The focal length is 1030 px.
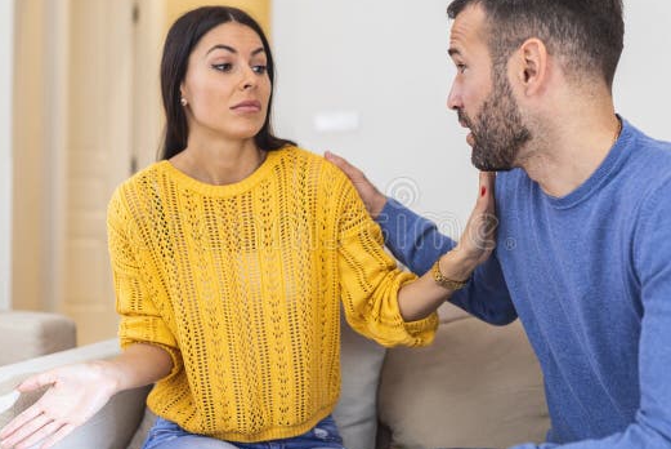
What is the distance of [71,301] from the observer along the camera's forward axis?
5292mm

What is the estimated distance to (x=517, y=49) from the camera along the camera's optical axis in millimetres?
1332

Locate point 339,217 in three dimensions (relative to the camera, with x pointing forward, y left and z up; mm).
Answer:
(1817, -7, 13)

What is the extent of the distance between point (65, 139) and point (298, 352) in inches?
131

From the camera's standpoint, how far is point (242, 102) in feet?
5.94

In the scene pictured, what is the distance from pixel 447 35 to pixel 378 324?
203 centimetres

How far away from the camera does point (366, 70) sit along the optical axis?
3.74 metres

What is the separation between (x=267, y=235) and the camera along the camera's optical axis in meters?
1.80

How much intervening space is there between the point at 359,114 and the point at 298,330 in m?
2.06

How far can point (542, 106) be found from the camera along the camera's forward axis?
134cm

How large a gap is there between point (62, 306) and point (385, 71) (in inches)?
86.0

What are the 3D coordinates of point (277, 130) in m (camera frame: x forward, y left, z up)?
(3.83, 0.22, 0.35)

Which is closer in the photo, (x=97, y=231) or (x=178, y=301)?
(x=178, y=301)

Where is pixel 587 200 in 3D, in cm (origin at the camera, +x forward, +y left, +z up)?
(133, -33, 3)

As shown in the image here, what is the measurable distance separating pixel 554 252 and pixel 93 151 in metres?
4.24

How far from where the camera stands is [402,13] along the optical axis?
12.1ft

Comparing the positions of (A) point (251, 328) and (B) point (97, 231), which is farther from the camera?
(B) point (97, 231)

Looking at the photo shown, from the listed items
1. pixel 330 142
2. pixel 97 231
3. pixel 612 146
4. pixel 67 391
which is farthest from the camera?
pixel 97 231

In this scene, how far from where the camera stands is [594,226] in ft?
4.28

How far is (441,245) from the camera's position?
5.88ft

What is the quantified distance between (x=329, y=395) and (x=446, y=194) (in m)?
1.89

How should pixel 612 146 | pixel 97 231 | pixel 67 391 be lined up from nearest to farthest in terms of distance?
pixel 612 146
pixel 67 391
pixel 97 231

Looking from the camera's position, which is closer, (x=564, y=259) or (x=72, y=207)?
(x=564, y=259)
